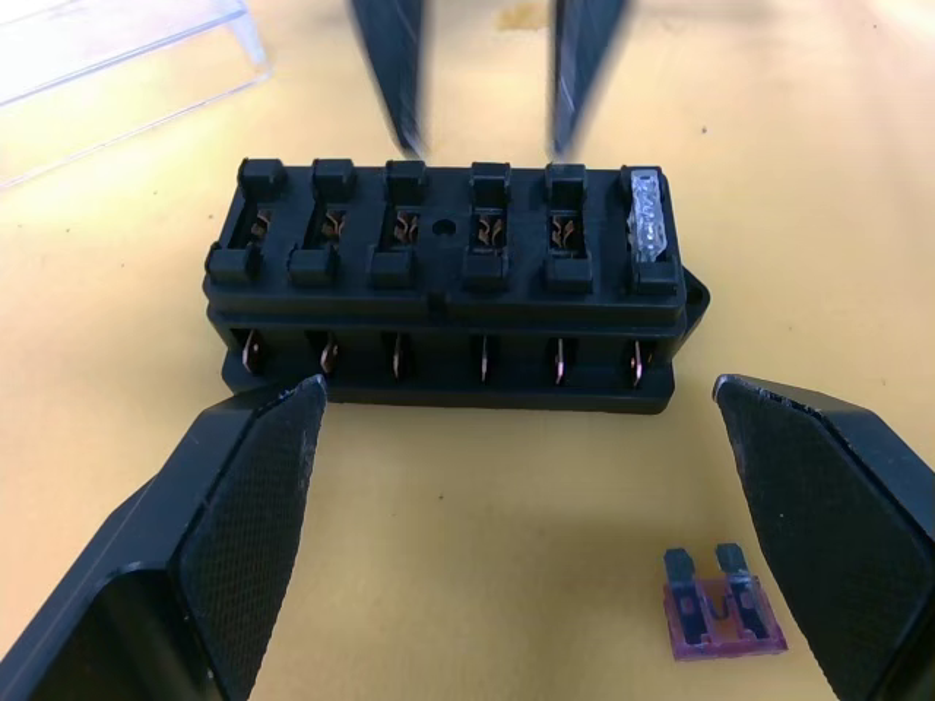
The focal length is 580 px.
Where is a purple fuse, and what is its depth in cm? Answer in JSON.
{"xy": [723, 602], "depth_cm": 9.4}
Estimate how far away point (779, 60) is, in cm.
17.9
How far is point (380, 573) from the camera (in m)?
0.104
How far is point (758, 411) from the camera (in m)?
0.086
